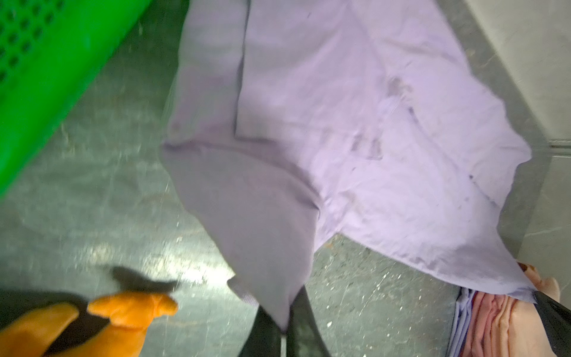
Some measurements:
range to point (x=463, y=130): 34.3 centimetres
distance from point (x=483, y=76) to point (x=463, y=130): 10.8 centimetres
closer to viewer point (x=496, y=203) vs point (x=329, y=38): point (x=329, y=38)
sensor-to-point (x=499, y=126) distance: 38.4 centimetres
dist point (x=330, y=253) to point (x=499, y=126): 41.4 centimetres
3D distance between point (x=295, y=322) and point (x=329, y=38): 24.0 centimetres
